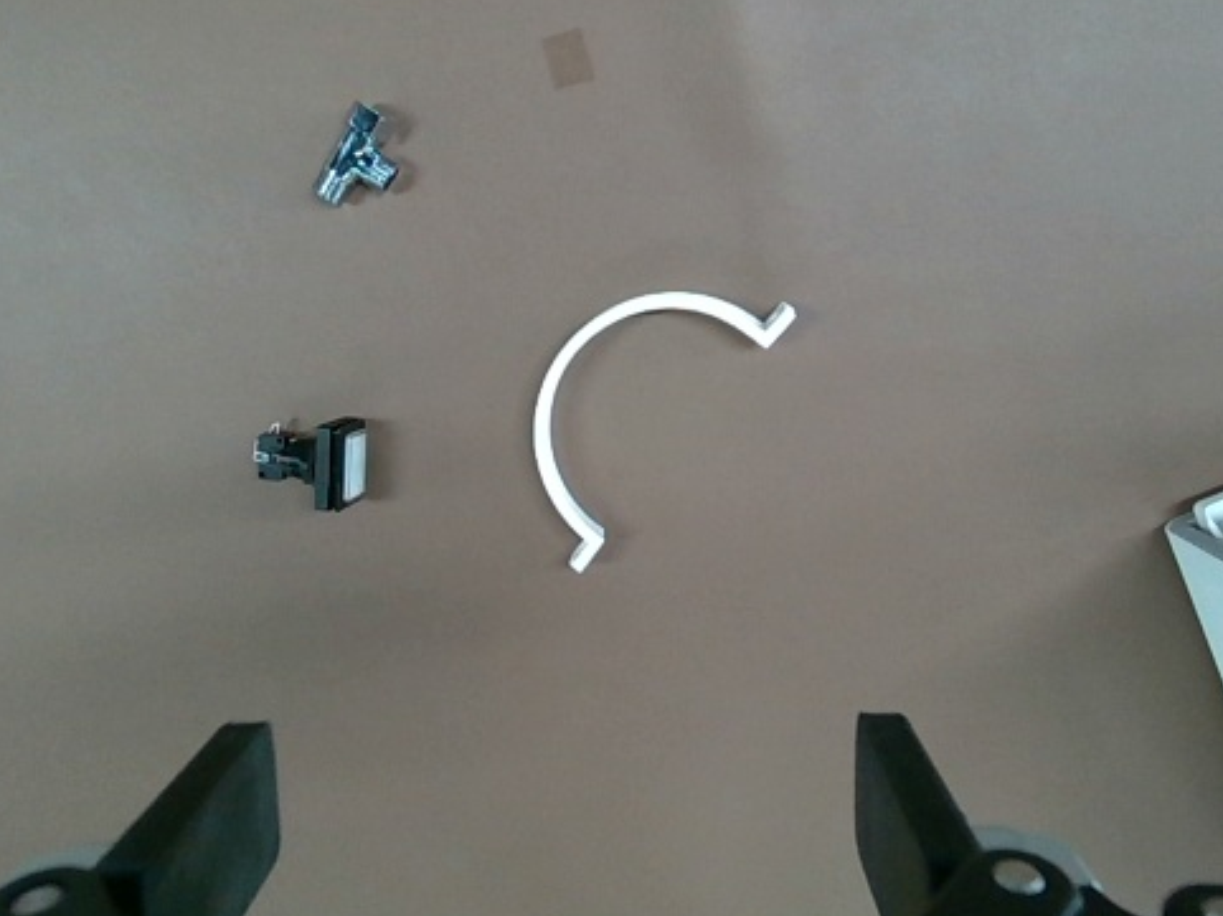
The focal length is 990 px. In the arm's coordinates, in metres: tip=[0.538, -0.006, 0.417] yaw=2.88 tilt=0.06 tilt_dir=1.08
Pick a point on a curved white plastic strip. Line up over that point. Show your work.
Curved white plastic strip: at (666, 303)
Going straight down, the gripper lands at: (625, 365)
Offset right in the picture ≈ 0.024 m
Offset up in the picture ≈ 0.037 m
Picture right, in the arm's axes = (cos(yaw), sin(yaw)) = (cos(2.88), sin(2.88)) = (-0.966, 0.259)
Picture up, in the arm's axes = (-sin(yaw), cos(yaw)) = (-0.259, -0.966)
Move = offset right × picture right + offset up × picture up = 0.024 × (-0.966, 0.259) + 0.037 × (-0.259, -0.966) = (-0.033, -0.030) m
Target = tip + move = (0.538, -0.006) + (-0.033, -0.030) = (0.505, -0.036) m
Length of the move = √((-0.033)² + (-0.030)²) = 0.045 m
Already lined up (within 0.02 m)? 0.045 ≥ 0.02, so no
